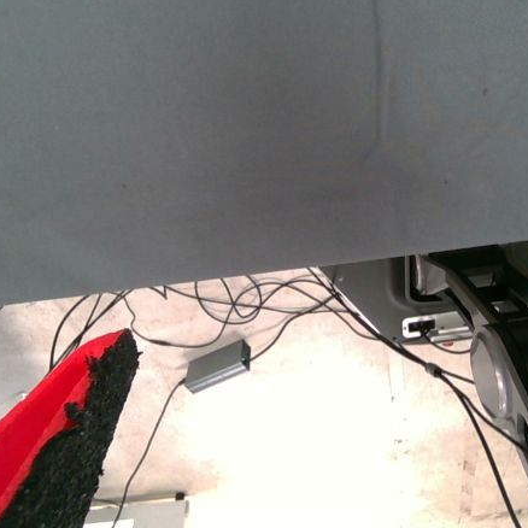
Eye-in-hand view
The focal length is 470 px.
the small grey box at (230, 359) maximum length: 0.22 m
